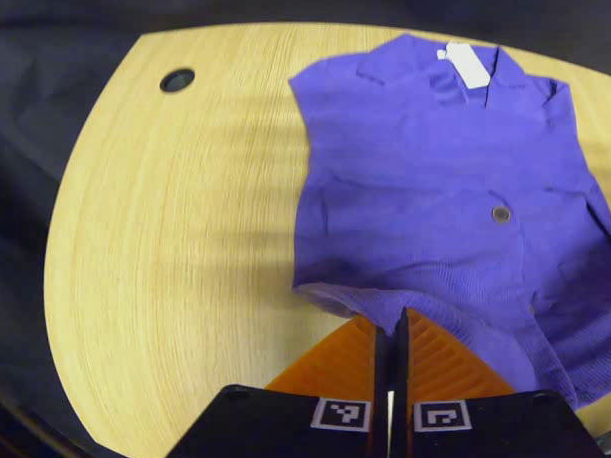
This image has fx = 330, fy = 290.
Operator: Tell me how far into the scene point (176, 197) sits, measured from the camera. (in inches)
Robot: 14.2 in
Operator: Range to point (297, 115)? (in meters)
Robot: 0.386 m
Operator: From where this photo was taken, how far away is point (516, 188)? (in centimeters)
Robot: 31.5 cm
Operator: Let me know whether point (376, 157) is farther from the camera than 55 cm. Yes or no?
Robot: no
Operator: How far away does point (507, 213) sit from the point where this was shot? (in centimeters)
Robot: 31.0 cm
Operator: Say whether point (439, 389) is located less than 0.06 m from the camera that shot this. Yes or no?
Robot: no
